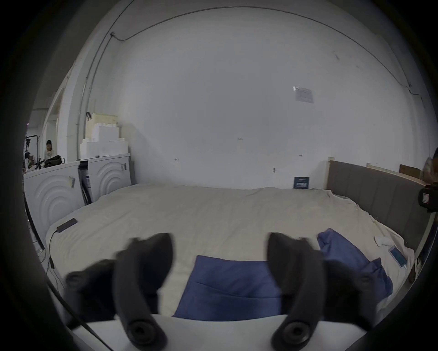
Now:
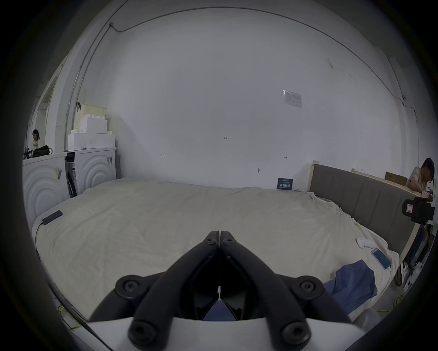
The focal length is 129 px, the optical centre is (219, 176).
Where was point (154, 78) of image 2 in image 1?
[162, 83]
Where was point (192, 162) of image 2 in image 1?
[207, 165]
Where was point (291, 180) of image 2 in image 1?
[307, 178]
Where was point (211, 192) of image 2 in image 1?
[228, 195]
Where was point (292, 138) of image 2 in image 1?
[306, 135]
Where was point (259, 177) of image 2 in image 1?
[275, 177]
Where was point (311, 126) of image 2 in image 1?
[324, 121]
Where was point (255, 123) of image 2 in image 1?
[268, 122]
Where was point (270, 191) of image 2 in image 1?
[287, 191]
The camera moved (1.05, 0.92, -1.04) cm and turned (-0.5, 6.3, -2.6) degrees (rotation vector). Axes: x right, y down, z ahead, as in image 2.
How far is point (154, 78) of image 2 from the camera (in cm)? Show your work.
Same point in image 1: (162, 83)
Lens distortion: too large to triangulate
Estimated depth ≈ 106.6 cm
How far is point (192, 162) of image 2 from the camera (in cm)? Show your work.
Same point in image 1: (207, 165)
Lens distortion: small
Without the rotation = (207, 165) rotated by (0.5, -6.3, 2.6) degrees = (193, 163)
Disparity in x = 193 − 192 = 1 px, too small to triangulate
Estimated depth ≈ 124.0 cm
